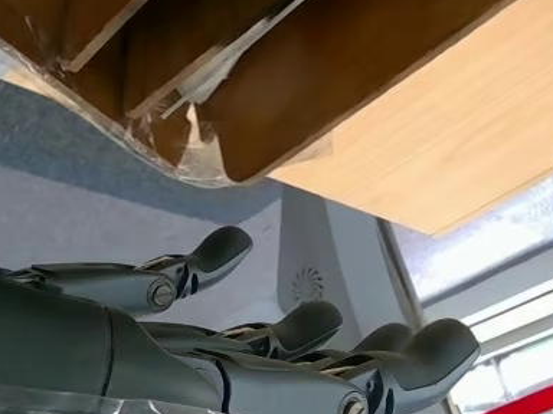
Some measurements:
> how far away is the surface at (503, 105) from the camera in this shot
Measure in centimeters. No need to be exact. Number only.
45
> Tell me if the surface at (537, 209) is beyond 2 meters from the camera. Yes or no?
Yes
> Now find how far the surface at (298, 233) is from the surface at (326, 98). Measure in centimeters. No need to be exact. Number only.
125
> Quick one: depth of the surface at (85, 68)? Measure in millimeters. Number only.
184
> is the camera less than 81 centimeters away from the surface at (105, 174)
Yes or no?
No
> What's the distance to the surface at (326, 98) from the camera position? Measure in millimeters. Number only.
175
